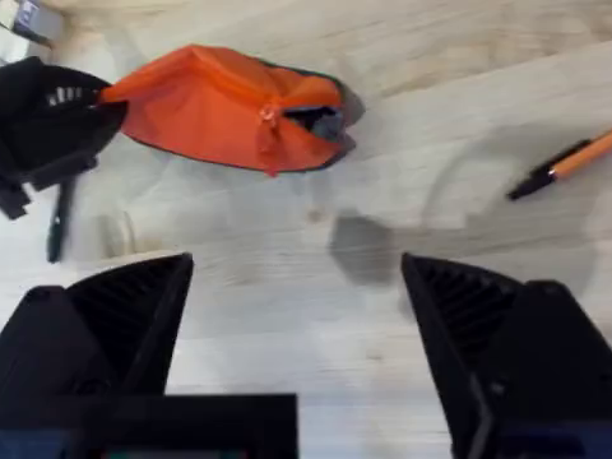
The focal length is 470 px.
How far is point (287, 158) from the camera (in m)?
0.341
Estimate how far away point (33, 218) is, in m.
0.529
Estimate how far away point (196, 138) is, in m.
0.381
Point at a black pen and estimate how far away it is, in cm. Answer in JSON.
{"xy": [58, 223], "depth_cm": 50.8}
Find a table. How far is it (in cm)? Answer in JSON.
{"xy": [297, 293], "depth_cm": 41.5}
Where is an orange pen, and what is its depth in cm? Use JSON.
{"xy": [603, 140], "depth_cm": 31.9}
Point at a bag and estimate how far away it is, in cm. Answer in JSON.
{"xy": [221, 109], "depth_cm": 34.4}
